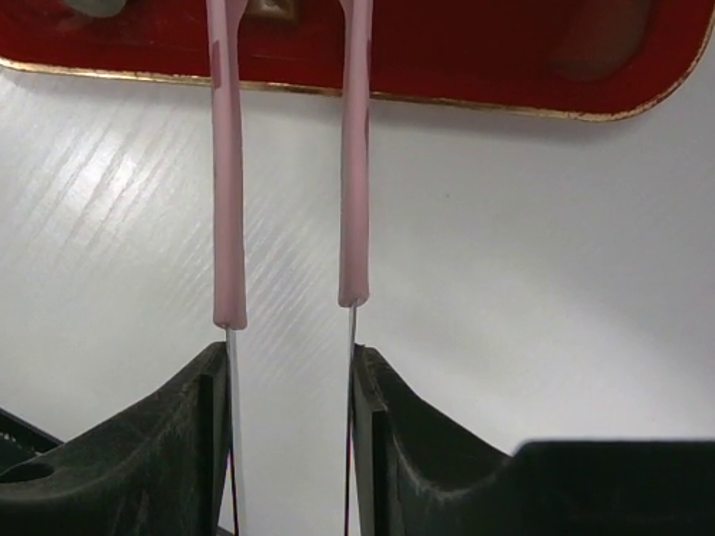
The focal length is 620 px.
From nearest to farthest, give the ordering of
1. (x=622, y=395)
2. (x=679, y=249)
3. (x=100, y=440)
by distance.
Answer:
1. (x=100, y=440)
2. (x=679, y=249)
3. (x=622, y=395)

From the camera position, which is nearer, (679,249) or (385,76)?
(385,76)

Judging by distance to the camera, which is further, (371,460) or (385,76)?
(385,76)

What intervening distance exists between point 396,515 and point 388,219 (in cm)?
17.8

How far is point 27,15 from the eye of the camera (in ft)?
0.624

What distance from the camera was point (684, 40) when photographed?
20.8cm

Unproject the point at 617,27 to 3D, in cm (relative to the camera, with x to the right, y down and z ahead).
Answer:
(8.7, -8.1, 21.5)

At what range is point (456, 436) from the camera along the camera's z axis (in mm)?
88

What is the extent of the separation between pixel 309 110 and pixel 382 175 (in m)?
0.036

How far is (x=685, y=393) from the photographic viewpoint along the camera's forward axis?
287 millimetres

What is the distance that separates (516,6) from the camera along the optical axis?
0.209 metres

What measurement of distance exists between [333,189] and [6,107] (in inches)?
4.61

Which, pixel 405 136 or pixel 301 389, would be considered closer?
pixel 405 136

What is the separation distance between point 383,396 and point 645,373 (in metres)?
0.215

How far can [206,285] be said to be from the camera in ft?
0.787

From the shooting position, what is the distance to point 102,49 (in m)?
0.193

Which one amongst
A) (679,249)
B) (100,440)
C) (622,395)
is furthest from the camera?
(622,395)

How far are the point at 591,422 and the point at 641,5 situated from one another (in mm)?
175

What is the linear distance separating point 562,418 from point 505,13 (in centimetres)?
17.5

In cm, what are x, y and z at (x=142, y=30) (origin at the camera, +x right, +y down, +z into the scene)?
(-6.9, -7.6, 19.6)

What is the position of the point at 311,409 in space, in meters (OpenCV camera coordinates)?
(-0.021, 0.062, 0.268)

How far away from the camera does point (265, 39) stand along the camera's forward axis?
20.1cm

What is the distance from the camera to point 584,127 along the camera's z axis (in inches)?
9.13
